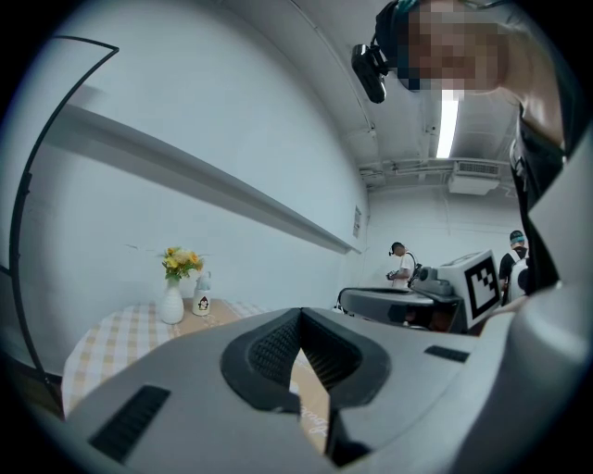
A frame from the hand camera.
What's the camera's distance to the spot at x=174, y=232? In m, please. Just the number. 0.58
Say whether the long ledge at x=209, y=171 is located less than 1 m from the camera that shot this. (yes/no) Yes
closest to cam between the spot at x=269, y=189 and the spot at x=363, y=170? spot at x=269, y=189
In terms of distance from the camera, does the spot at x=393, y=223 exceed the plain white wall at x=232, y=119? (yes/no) Yes
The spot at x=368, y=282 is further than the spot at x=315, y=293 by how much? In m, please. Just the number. 1.12
